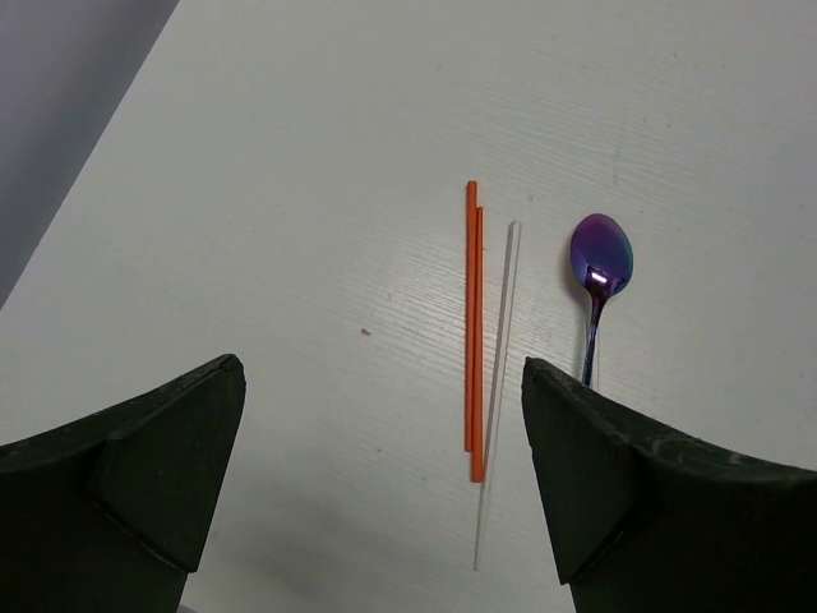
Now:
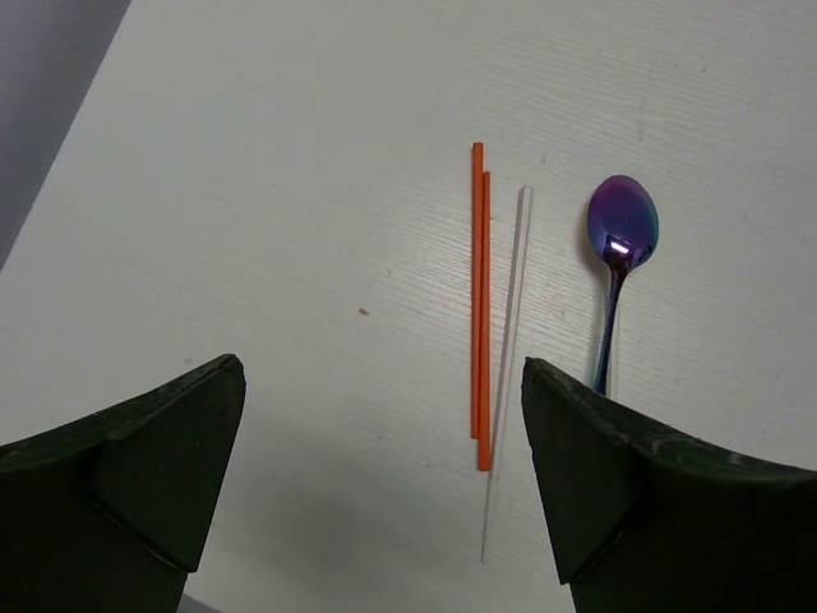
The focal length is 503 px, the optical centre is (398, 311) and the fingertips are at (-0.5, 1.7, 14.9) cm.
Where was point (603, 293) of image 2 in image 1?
[584, 318]
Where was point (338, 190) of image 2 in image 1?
[343, 219]
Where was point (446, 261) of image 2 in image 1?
[442, 286]
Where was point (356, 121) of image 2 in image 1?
[361, 158]
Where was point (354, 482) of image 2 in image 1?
[351, 493]
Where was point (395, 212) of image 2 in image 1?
[395, 241]
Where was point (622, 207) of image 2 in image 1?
[600, 241]
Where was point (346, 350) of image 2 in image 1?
[348, 367]
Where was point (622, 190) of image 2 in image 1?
[600, 227]
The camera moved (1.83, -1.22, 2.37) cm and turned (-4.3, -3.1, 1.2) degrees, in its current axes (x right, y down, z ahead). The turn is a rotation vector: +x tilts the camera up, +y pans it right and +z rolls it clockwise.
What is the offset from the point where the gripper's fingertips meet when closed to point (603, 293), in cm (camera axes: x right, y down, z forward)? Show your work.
Match in image 1: (584, 318)
Lens distortion: small
With the camera's turn undone = (584, 318) rotated by (4.3, 3.1, -1.2) degrees = (616, 276)
Parallax in y = 276 - 293 = -17 px
Pixels from centre = 276 - 311 = -35 px
Depth = (focal length · move down - pixels from centre · move ahead) / parallax = (503 · (-1.22) - (-35) · 2.37) / (-17) = (-613.66 - (-82.95)) / (-17) = -530.71 / (-17) = 31.2 cm
Right of the camera = (x - centre x) · depth / focal length = (603 - 398) · 31.2 / 503 = 12.7 cm
Down from the camera = (y - centre y) · depth / focal length = (293 - 311) · 31.2 / 503 = -1.1 cm
Offset = (right, down, depth) - fingertips = (12.7, -1.1, 31.2) - (-0.5, 1.7, 14.9) = (13.2, -2.8, 16.3) cm
Between the fingers? no
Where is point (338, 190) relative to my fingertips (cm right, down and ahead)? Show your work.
Match in image 1: (343, 219)
Lens distortion: small
With the camera's turn undone = (343, 219) rotated by (4.3, 3.1, -1.2) degrees = (367, 181)
Parallax in x = 367 - 338 = 29 px
Pixels from centre = 367 - 398 = -31 px
Depth = (focal length · move right - pixels from centre · move ahead) / parallax = (503 · 1.83 - (-31) · 2.37) / 29 = (920.49 - (-73.47)) / 29 = 993.96 / 29 = 34.3 cm
Right of the camera = (x - centre x) · depth / focal length = (338 - 398) · 34.3 / 503 = -4.1 cm
Down from the camera = (y - centre y) · depth / focal length = (190 - 311) · 34.3 / 503 = -8.3 cm
Offset = (right, down, depth) - fingertips = (-4.1, -8.3, 34.3) - (-0.5, 1.7, 14.9) = (-3.6, -10.0, 19.4) cm
Between the fingers? no
